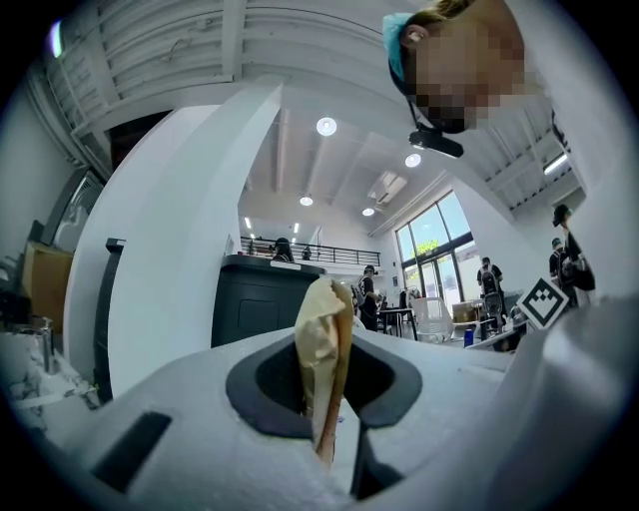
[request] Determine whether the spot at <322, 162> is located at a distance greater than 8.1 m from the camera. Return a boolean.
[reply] False
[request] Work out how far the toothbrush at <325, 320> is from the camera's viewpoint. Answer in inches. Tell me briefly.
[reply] The depth of the toothbrush at <325, 320> is 3 in.
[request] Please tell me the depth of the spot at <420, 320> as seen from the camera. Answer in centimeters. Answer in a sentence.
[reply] Looking through the camera, the spot at <420, 320> is about 116 cm away.
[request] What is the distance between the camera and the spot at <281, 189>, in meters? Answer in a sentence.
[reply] Along the camera's viewing axis, the spot at <281, 189> is 5.88 m out.
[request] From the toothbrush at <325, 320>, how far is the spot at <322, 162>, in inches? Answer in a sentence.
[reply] The estimated distance from the spot at <322, 162> to the toothbrush at <325, 320> is 221 in.
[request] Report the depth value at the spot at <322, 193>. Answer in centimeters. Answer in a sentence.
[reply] From the viewpoint of this photo, the spot at <322, 193> is 602 cm away.
